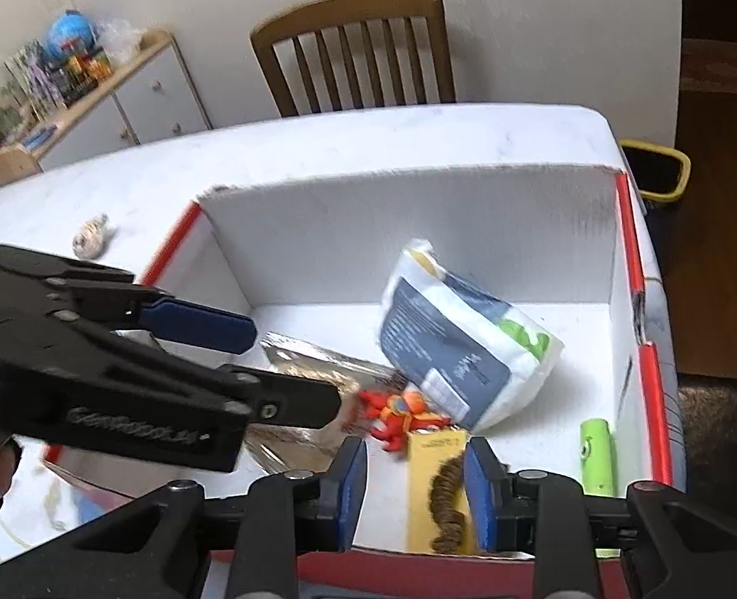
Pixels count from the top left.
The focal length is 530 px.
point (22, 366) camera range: 4.2in.
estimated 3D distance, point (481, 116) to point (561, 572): 21.9in.
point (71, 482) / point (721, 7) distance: 121.7in.
